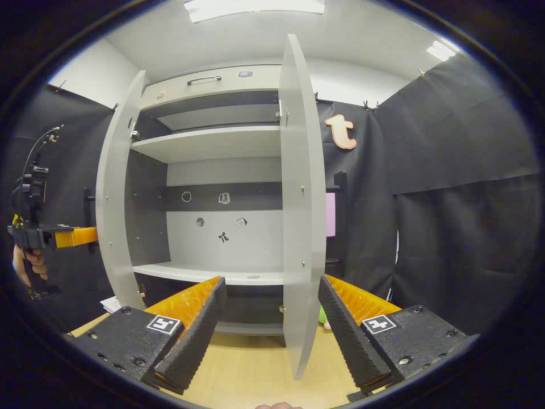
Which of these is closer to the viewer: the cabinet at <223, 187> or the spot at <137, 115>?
The spot at <137, 115>.
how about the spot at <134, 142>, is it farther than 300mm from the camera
Yep.
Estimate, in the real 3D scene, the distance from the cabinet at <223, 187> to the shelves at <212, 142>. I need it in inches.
10.4in.
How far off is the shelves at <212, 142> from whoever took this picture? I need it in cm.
48.6cm.
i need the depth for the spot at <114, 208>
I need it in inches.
14.5in.
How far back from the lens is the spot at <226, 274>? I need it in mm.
512mm.
